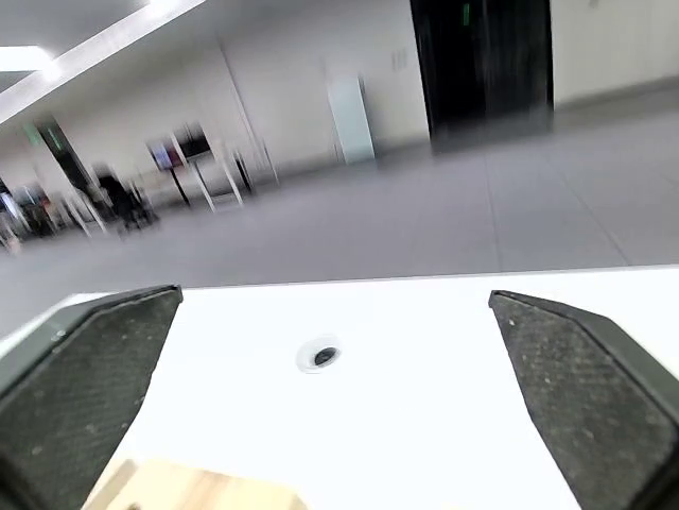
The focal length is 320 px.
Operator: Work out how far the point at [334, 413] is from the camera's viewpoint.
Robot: roughly 27.3 centimeters
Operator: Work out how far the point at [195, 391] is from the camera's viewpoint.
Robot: roughly 34.2 centimeters
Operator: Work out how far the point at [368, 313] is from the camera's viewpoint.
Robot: roughly 37.9 centimeters
